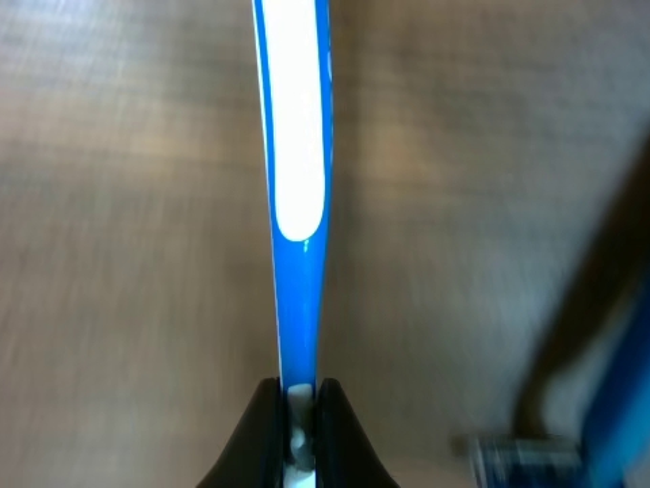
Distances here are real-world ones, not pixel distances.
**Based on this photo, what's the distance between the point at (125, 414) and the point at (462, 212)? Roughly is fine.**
about 0.10 m

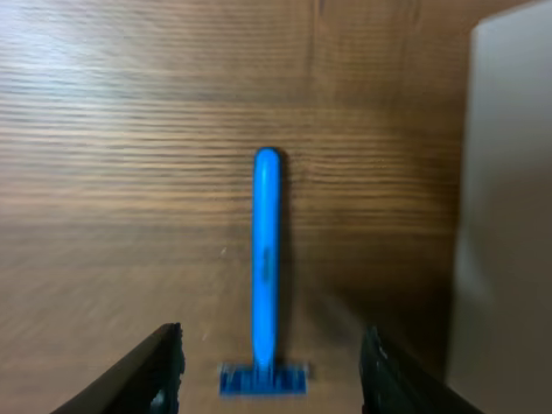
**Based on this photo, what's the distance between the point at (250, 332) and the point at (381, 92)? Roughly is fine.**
about 0.12 m

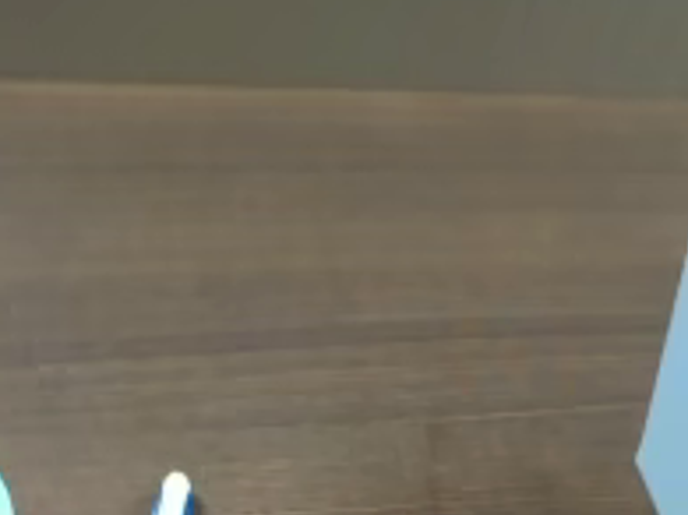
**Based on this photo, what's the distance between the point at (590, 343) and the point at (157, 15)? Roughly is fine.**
about 0.29 m

